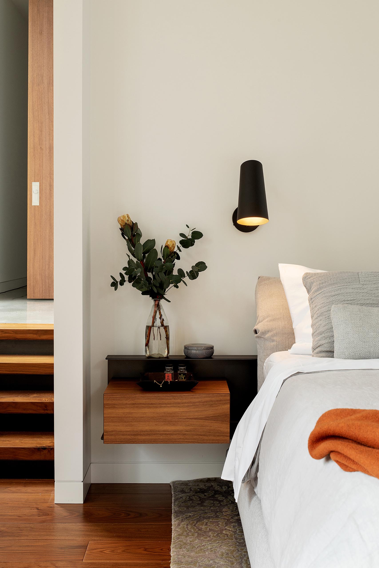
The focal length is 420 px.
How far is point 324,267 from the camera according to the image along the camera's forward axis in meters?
2.40

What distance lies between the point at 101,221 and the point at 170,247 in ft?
1.54

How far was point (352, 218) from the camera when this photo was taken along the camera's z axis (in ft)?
7.85

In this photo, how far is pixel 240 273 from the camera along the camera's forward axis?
7.79 ft

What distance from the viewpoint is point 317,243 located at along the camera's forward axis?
2393 mm

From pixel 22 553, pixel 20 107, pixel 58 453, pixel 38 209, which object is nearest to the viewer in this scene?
pixel 22 553

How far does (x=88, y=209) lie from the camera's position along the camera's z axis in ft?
7.47

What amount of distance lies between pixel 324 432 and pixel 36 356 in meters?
2.04

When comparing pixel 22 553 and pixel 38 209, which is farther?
pixel 38 209

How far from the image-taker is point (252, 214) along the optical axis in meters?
2.09

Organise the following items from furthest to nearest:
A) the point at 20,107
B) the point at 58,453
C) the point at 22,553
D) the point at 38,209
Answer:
1. the point at 20,107
2. the point at 38,209
3. the point at 58,453
4. the point at 22,553

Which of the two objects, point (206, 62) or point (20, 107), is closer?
point (206, 62)

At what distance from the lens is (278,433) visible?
4.47 feet

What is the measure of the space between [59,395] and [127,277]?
0.71m

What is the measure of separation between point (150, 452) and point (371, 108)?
2280 millimetres

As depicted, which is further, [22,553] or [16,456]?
[16,456]

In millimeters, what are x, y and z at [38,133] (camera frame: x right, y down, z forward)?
(-1384, -1387, 3881)

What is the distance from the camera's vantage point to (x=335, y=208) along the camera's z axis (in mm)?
2389

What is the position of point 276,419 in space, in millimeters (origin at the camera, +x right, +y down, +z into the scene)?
(298, 465, 1449)

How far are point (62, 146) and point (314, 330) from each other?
4.86 feet

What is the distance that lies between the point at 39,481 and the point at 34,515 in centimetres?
35

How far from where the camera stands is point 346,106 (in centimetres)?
237

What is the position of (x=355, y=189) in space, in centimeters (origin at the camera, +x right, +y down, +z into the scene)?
(94, -54, 239)
